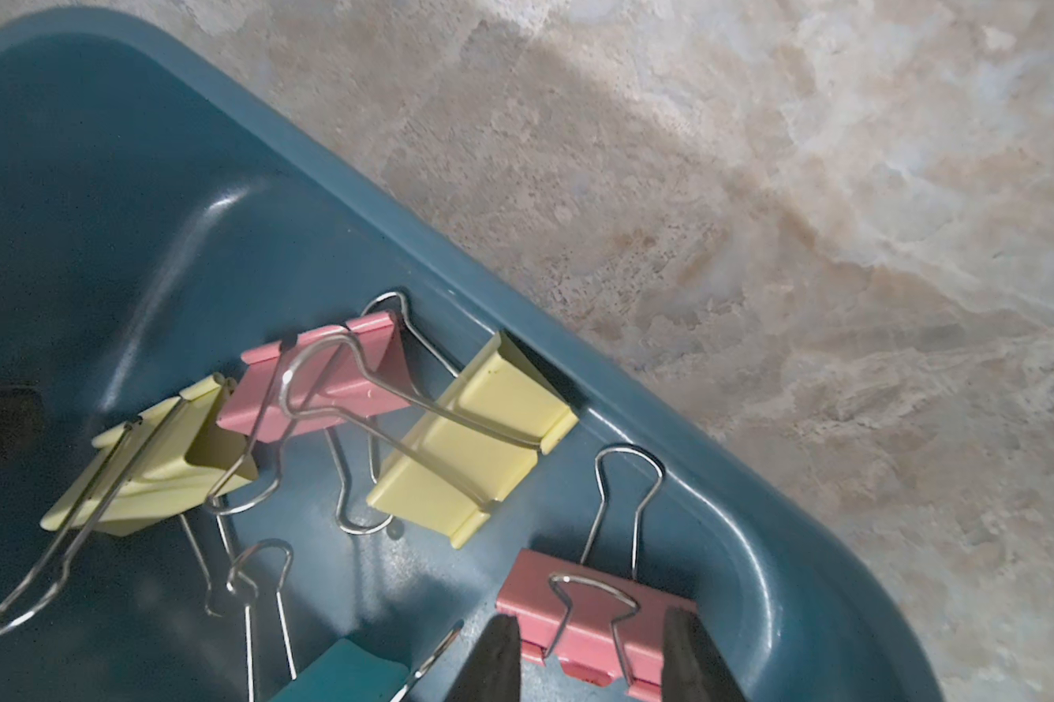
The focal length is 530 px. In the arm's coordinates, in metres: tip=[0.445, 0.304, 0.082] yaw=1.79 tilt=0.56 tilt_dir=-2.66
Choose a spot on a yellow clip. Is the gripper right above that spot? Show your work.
Yellow clip: pixel (500, 391)
Going straight down, the gripper lands at: (625, 540)
Offset right in the image ≈ -0.030 m
Offset up in the image ≈ 0.039 m
Image right, in the arm's axes = (cos(yaw), sin(yaw)) = (cos(1.79), sin(1.79)) = (-0.217, 0.976)
Image up, in the arm's axes = (-sin(yaw), cos(yaw)) = (-0.976, -0.217)
Move = offset right × image right + offset up × image up = -0.030 × (-0.217, 0.976) + 0.039 × (-0.976, -0.217) = (-0.032, -0.038) m
Goal = tip + move = (0.445, 0.304) + (-0.032, -0.038) = (0.413, 0.266) m
Distance to move = √((-0.032)² + (-0.038)²) = 0.050 m
Lined up (within 0.02 m)? 0.050 ≥ 0.02, so no
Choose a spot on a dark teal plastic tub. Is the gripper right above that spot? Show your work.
Dark teal plastic tub: pixel (106, 227)
Going straight down, the gripper lands at: (625, 540)
Offset right in the image ≈ -0.146 m
Offset up in the image ≈ 0.082 m
Image right, in the arm's axes = (cos(yaw), sin(yaw)) = (cos(1.79), sin(1.79)) = (-0.217, 0.976)
Image up, in the arm's axes = (-sin(yaw), cos(yaw)) = (-0.976, -0.217)
Move = offset right × image right + offset up × image up = -0.146 × (-0.217, 0.976) + 0.082 × (-0.976, -0.217) = (-0.048, -0.160) m
Goal = tip + move = (0.445, 0.304) + (-0.048, -0.160) = (0.397, 0.144) m
Distance to move = √((-0.048)² + (-0.160)²) = 0.167 m
Lined up (within 0.02 m)? 0.167 ≥ 0.02, so no
